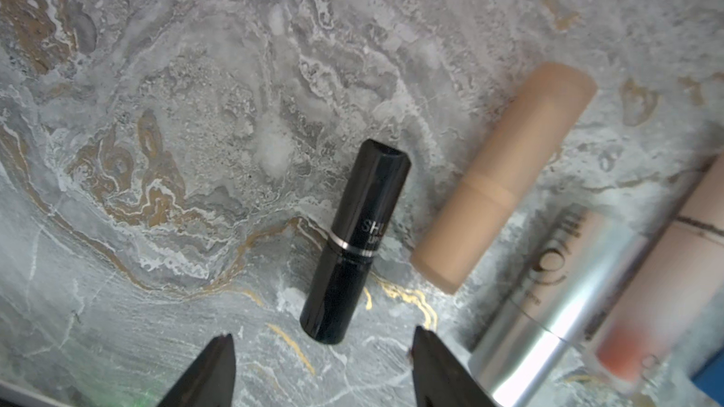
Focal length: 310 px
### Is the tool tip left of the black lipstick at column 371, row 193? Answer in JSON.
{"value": true}

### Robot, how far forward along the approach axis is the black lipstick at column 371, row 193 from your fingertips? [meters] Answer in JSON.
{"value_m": 0.033}

